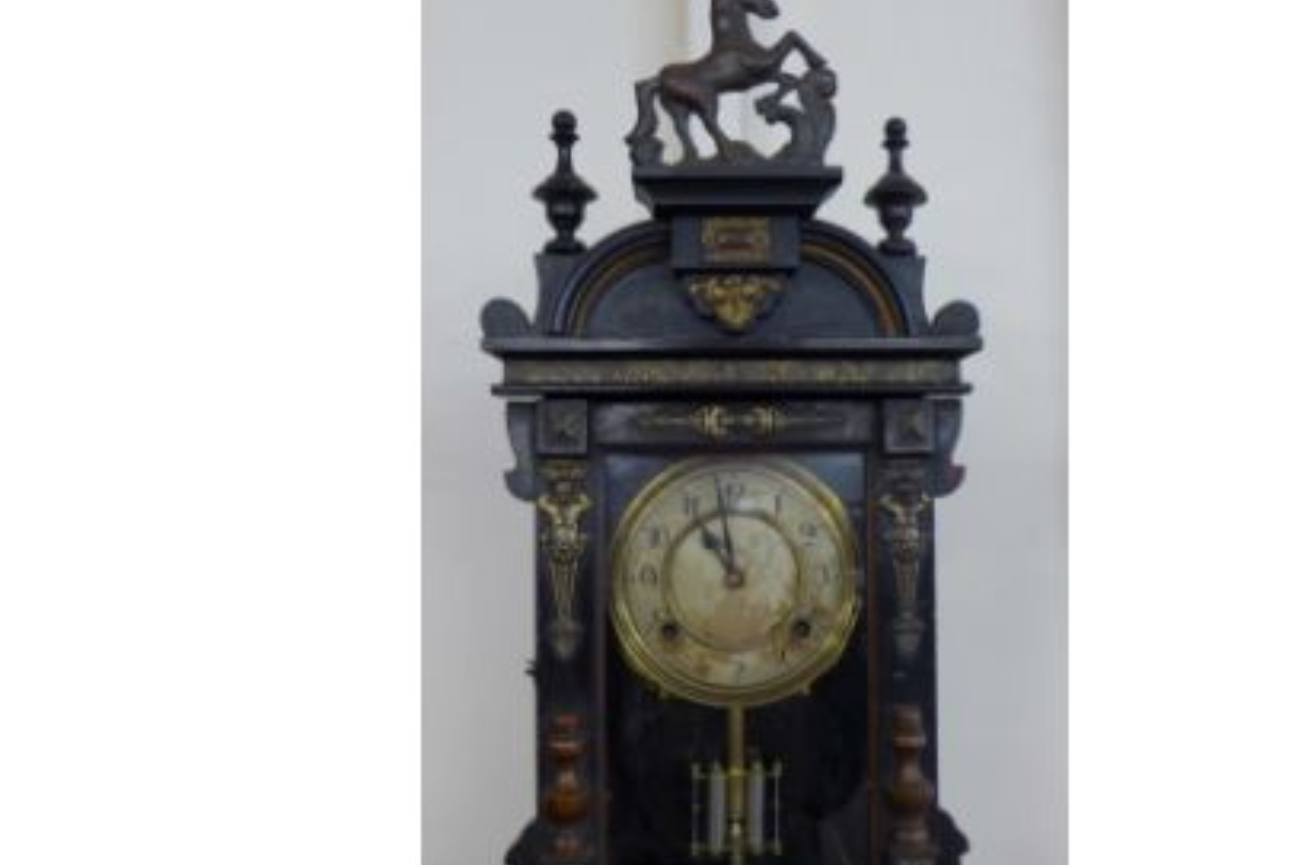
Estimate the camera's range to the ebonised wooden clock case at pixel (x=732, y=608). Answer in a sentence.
The estimated depth of the ebonised wooden clock case at pixel (x=732, y=608) from the camera is 118 cm.
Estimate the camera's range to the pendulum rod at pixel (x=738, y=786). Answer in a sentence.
The estimated depth of the pendulum rod at pixel (x=738, y=786) from the camera is 120 cm.
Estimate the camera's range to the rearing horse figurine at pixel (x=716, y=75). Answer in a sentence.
The estimated depth of the rearing horse figurine at pixel (x=716, y=75) from the camera is 118 cm.
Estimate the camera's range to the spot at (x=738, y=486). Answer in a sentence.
The estimated depth of the spot at (x=738, y=486) from the camera is 118 cm.
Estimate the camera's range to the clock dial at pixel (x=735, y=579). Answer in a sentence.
The estimated depth of the clock dial at pixel (x=735, y=579) from the camera is 118 cm.
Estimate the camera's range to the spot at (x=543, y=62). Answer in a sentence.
The estimated depth of the spot at (x=543, y=62) from the camera is 142 cm.
